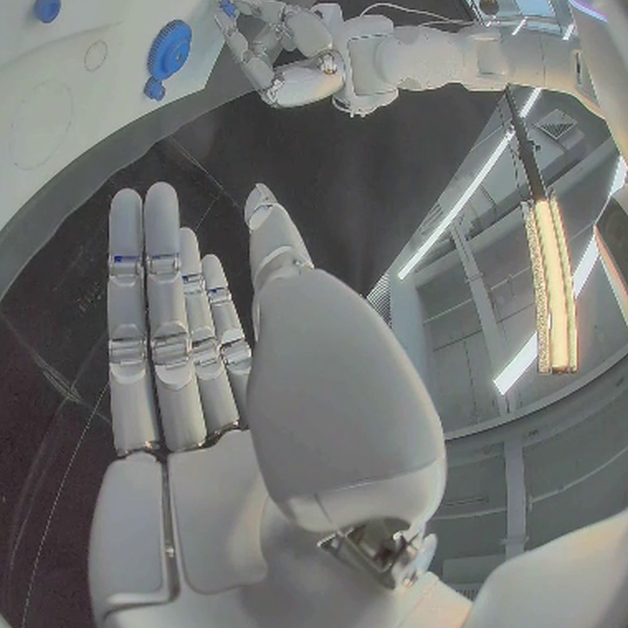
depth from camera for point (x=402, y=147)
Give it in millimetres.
903 mm.

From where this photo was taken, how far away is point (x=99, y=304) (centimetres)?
51.0 cm.

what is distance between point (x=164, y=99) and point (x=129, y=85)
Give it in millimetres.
94 mm.

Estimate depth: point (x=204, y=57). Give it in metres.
0.218 m.

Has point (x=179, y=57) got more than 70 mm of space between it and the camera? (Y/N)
Y.

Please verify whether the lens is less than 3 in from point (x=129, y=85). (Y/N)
N.

